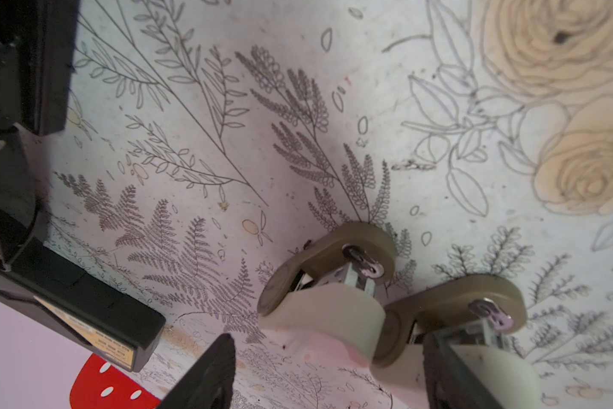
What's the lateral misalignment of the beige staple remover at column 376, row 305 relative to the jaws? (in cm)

Right: 1.5cm.

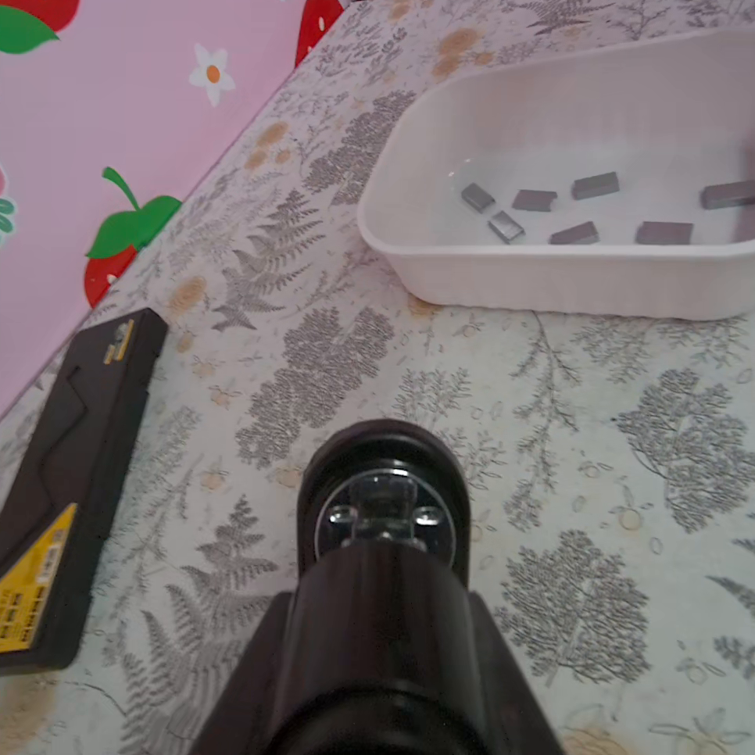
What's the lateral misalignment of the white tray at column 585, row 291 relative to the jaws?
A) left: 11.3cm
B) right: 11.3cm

B)

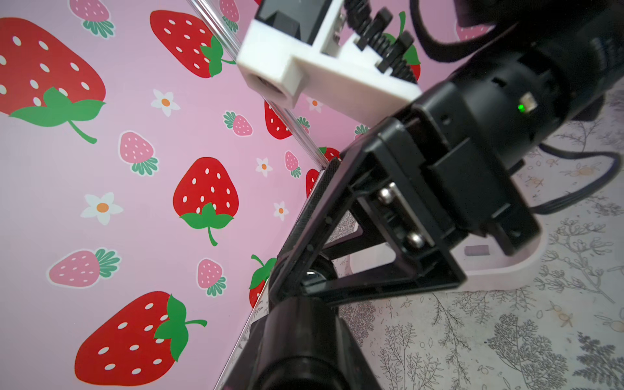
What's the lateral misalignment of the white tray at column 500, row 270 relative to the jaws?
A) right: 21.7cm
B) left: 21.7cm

A)

